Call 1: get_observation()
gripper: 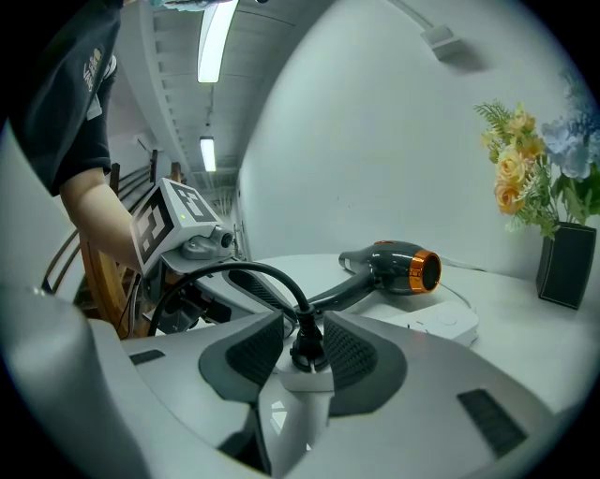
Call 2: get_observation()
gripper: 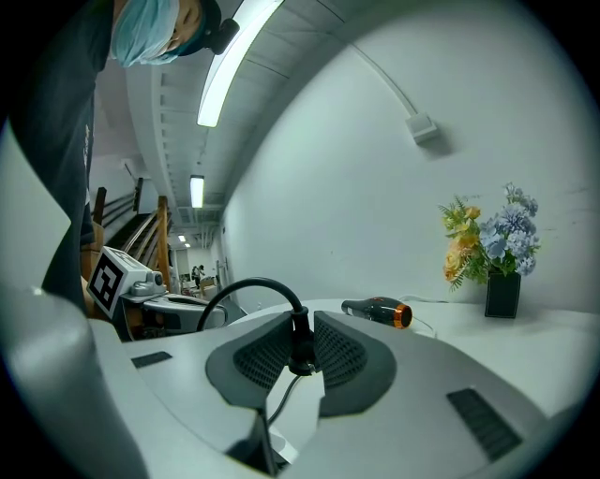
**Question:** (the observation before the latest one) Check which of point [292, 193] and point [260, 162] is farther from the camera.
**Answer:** point [260, 162]

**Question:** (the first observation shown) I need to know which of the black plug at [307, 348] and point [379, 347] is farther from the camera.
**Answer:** the black plug at [307, 348]

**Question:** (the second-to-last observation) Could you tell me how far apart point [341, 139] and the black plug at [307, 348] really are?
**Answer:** around 65.9cm

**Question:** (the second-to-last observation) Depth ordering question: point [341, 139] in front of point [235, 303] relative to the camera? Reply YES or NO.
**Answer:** NO

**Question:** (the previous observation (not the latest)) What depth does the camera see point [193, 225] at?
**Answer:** around 11.0cm

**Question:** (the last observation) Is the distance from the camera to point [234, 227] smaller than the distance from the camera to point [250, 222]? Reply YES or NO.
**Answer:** NO

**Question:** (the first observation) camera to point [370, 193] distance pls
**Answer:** around 44.4cm

